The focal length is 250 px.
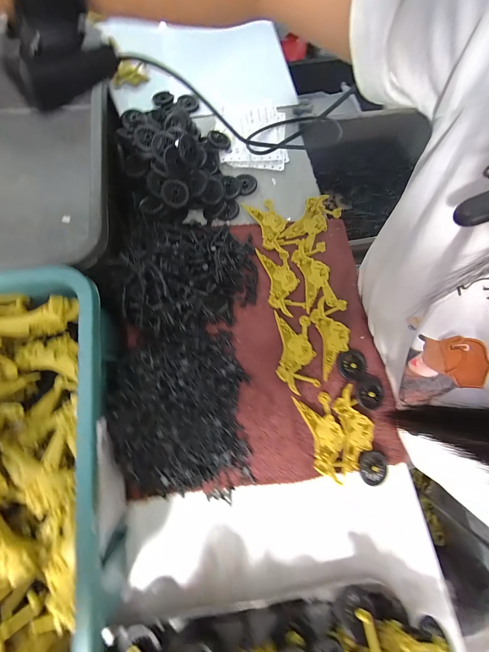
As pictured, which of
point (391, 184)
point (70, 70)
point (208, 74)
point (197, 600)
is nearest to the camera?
point (70, 70)

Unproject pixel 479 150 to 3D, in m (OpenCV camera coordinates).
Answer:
(0.131, -0.098, 0.139)

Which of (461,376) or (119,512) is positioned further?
(119,512)

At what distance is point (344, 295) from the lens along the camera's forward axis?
1.153 ft

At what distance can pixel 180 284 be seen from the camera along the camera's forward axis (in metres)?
0.299

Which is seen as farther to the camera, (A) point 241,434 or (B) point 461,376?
(A) point 241,434

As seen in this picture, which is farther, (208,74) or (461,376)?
(208,74)

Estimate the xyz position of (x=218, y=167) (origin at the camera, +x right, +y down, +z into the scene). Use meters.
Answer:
(-0.042, -0.253, 0.399)

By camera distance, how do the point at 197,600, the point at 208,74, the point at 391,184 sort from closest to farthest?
the point at 197,600, the point at 208,74, the point at 391,184

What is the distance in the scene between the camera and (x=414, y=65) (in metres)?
0.151

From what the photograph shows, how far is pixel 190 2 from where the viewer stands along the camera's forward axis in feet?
0.567

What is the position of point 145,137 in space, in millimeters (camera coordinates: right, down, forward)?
(-136, -259, 345)

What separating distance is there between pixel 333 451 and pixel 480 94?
320mm

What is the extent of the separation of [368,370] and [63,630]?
1.263ft

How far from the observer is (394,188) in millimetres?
671

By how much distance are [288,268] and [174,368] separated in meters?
0.205

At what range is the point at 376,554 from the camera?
28.8cm

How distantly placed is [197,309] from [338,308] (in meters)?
0.193

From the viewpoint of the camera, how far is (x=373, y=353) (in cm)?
33.4

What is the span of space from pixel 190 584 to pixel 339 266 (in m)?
0.422

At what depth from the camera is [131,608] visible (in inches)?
10.34

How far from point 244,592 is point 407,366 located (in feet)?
0.938

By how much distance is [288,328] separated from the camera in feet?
1.091
